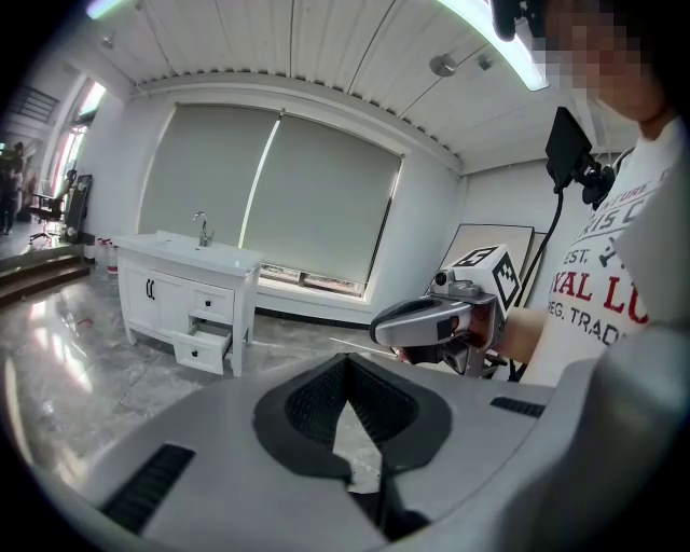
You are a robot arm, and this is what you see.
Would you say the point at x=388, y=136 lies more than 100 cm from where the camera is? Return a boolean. true
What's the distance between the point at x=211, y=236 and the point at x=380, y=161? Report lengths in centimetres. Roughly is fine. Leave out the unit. 231
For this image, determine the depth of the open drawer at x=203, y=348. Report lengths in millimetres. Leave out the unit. 677
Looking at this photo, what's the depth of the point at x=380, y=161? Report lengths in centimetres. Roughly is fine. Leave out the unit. 206
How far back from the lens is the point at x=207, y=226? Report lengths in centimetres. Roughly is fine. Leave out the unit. 173
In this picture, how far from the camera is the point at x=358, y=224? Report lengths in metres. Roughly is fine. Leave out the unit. 2.20
